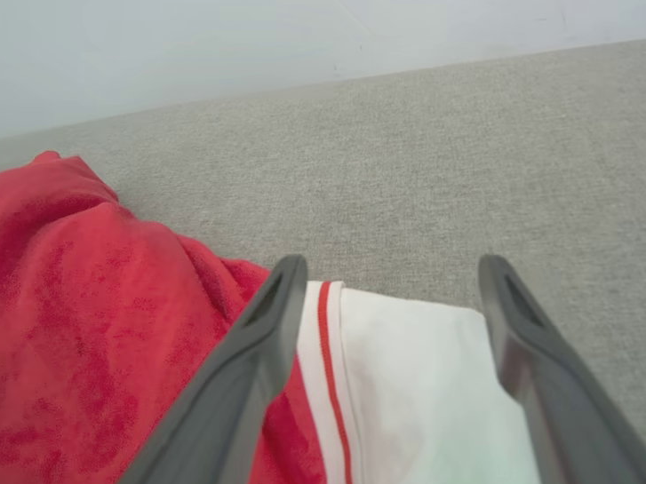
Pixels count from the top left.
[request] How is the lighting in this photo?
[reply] The lighting is soft and fairly even, with no harsh shadows.
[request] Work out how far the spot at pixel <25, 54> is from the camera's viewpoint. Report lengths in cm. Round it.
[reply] roughly 60 cm
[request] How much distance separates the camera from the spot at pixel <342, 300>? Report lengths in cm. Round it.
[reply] roughly 16 cm
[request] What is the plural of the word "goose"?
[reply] Geese
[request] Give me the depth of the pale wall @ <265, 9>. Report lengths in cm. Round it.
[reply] roughly 51 cm
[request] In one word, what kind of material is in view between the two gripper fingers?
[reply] Fabric
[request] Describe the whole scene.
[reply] A soft red and white cloth item, with a white band carrying a red stripe, lies in front of a grey, textured surface. A pale wall is visible along the top. Two grey gripper fingers reach in from the bottom of the view.
